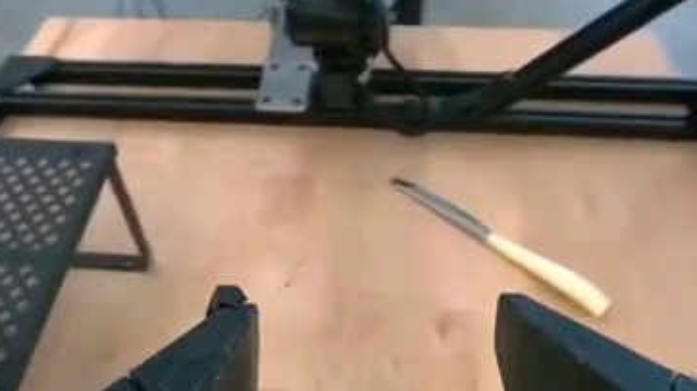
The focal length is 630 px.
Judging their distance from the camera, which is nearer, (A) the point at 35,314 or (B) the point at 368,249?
(A) the point at 35,314

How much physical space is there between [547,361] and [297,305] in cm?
42.6

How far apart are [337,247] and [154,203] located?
178 mm

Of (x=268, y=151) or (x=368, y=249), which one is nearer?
(x=368, y=249)

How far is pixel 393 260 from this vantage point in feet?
1.742

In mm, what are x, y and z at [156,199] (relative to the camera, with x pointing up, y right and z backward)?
(-4, -180, -576)

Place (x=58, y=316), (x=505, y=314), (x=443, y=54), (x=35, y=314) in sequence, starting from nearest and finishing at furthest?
1. (x=505, y=314)
2. (x=35, y=314)
3. (x=58, y=316)
4. (x=443, y=54)

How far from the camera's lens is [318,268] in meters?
0.526

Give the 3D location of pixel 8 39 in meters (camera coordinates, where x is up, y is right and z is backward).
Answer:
(0.562, -1.224, -2.183)

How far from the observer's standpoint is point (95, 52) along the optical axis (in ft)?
2.353

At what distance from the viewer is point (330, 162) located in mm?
606

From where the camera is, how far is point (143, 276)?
0.519 metres

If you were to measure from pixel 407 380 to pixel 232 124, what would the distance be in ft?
1.054

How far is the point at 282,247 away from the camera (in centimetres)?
54.0

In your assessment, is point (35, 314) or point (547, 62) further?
point (547, 62)

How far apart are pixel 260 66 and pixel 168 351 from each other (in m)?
0.625

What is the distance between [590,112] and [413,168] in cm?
19.0

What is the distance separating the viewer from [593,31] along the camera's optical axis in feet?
1.800

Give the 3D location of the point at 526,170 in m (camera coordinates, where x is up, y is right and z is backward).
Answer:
(0.023, 0.167, -0.599)

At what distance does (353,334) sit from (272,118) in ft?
0.831

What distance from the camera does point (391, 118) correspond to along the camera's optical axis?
628mm

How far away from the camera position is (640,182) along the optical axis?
59.0 cm

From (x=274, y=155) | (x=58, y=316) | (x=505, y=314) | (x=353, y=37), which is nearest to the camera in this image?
(x=505, y=314)
